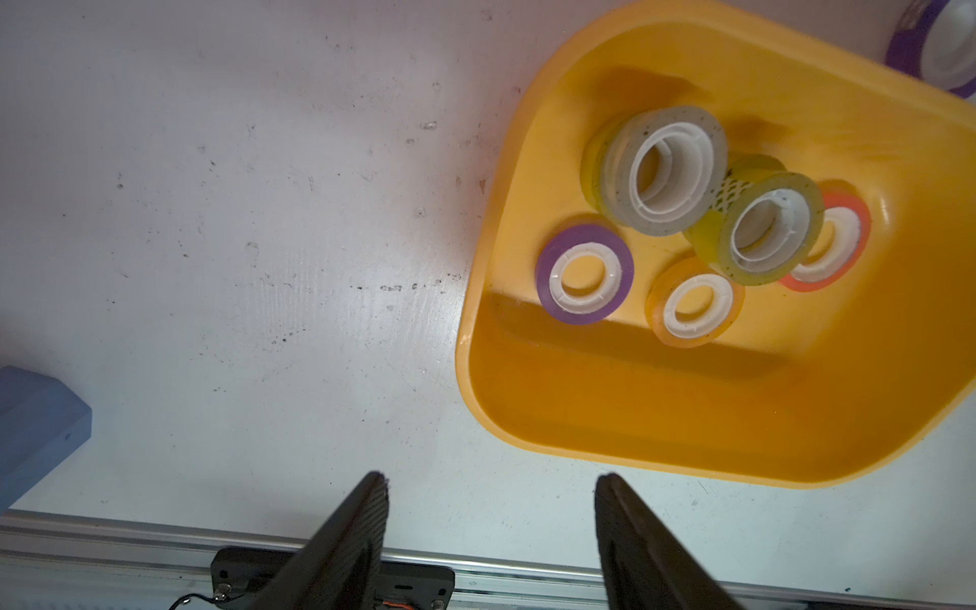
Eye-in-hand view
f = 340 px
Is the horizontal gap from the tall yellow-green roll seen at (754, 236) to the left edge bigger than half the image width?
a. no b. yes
b.
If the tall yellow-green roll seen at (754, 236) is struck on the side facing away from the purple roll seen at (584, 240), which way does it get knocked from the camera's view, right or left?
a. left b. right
a.
